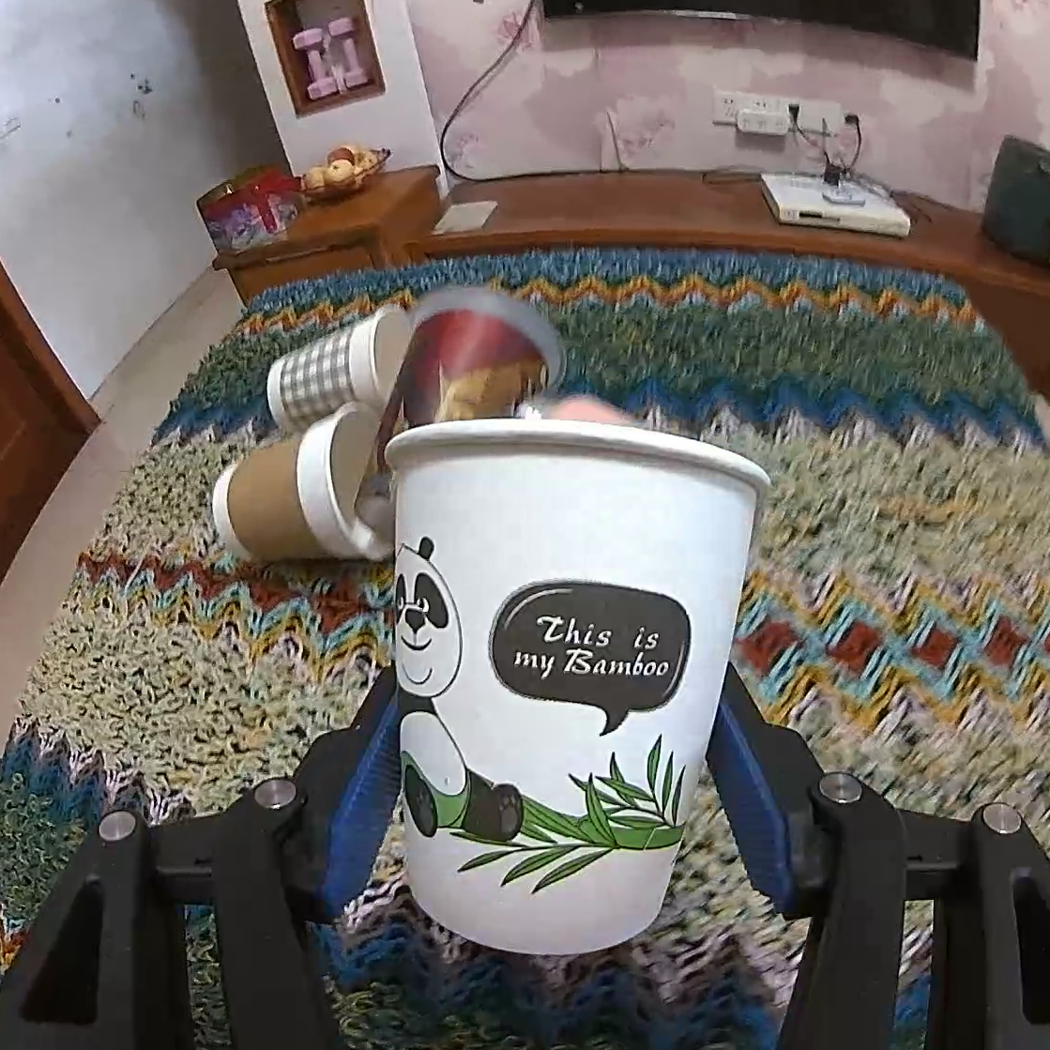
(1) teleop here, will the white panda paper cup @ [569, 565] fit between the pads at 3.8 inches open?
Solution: Yes
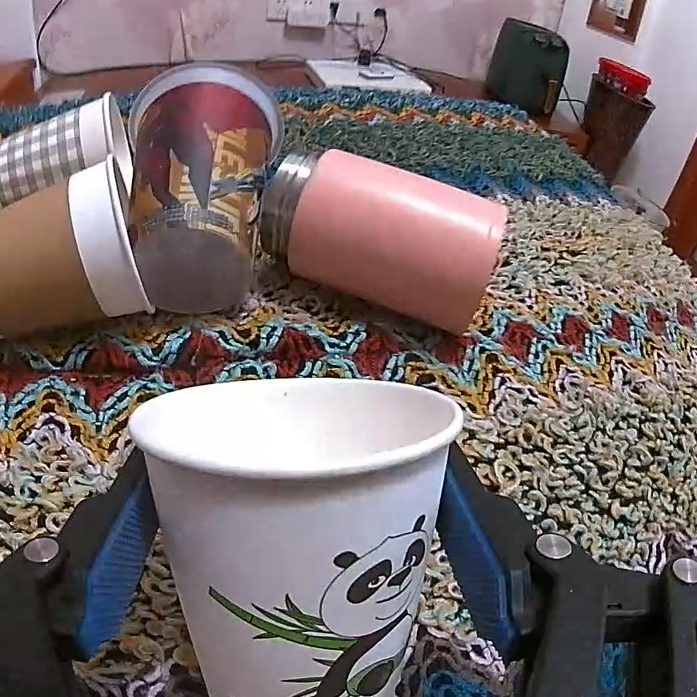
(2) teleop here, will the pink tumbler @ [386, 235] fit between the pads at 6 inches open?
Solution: Yes
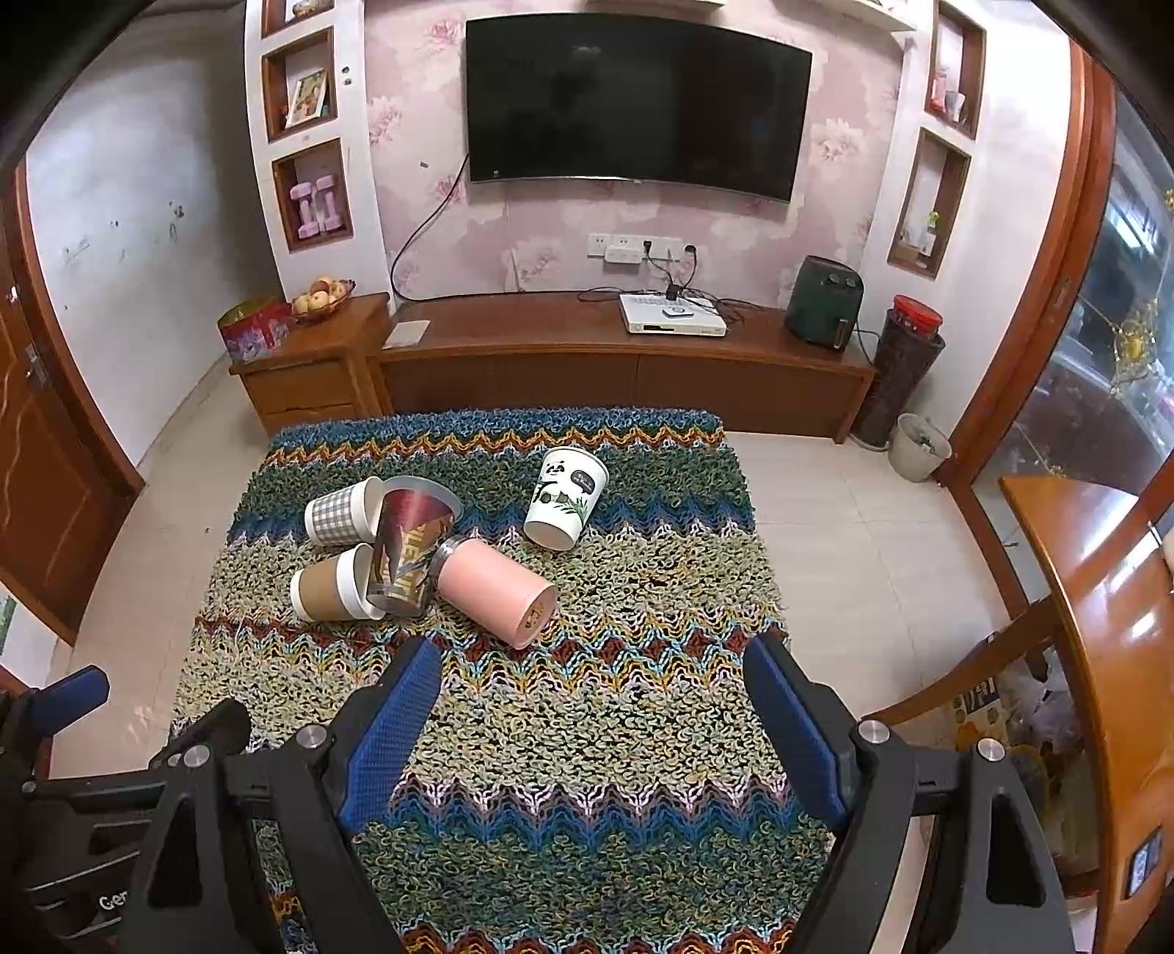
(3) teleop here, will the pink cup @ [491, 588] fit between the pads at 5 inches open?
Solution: Yes
